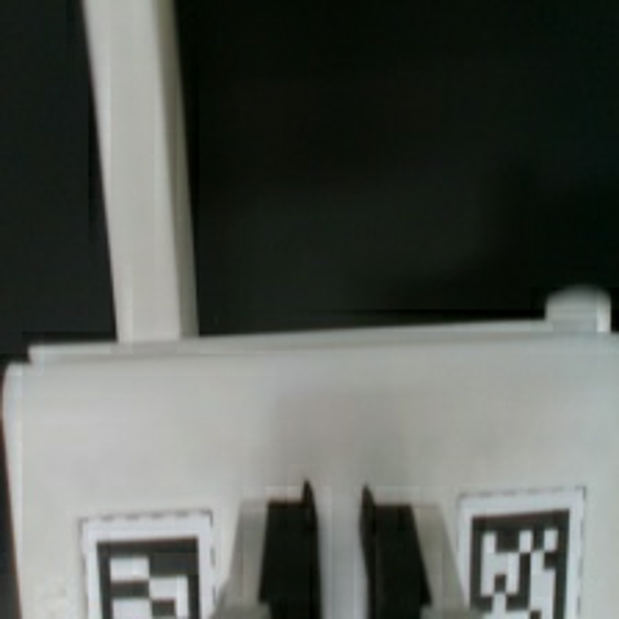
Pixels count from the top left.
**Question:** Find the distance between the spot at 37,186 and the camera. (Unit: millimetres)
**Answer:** 167 millimeters.

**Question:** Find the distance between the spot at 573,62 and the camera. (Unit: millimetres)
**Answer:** 176 millimeters.

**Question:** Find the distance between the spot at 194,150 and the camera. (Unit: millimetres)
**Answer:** 169 millimeters.

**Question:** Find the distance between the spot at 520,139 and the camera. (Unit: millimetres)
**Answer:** 179 millimeters.

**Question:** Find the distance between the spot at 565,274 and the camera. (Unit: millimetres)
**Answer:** 188 millimeters.

